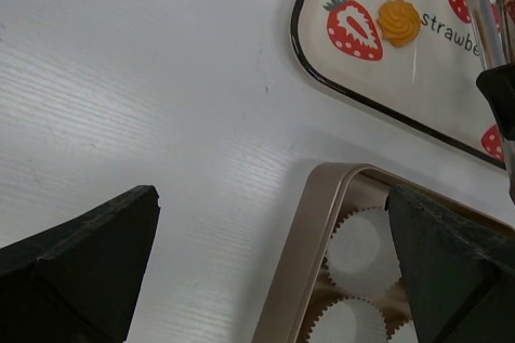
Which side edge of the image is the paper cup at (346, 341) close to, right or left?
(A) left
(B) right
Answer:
(B)
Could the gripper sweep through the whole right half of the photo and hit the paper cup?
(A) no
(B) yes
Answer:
(B)
